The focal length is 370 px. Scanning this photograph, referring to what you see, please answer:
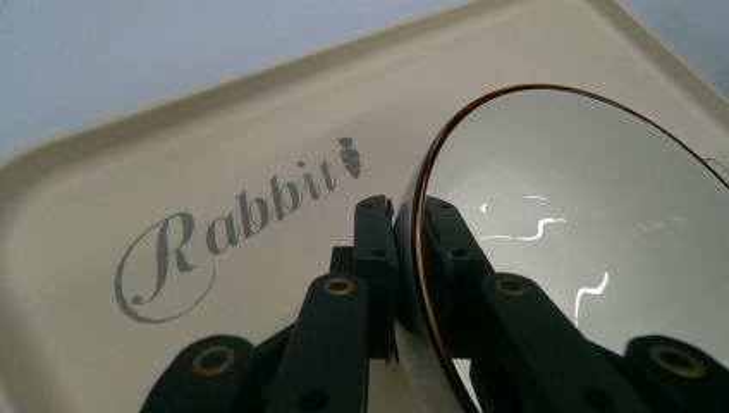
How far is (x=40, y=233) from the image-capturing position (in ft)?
0.370

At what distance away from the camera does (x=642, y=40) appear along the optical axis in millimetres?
262

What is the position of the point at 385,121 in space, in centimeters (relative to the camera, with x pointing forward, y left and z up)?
(17.1, -1.1, 3.9)

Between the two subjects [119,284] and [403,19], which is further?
[403,19]

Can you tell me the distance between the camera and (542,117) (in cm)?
9.9

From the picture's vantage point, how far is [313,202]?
14.3 cm

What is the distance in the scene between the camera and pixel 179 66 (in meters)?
0.155

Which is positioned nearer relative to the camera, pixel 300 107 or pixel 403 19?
pixel 300 107

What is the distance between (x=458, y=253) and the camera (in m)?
0.071

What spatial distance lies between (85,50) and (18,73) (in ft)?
0.076

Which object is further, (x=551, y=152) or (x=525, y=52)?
(x=525, y=52)

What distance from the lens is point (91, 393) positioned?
0.100 m

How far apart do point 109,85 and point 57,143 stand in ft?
0.123

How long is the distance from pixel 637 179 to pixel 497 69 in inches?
5.09

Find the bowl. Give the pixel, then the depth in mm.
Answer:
(594,215), 115 mm

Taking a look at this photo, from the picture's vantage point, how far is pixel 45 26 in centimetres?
14.6

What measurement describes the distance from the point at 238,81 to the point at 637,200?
0.465 ft

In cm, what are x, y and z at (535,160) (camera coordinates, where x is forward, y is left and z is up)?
(11.0, -5.1, 1.3)
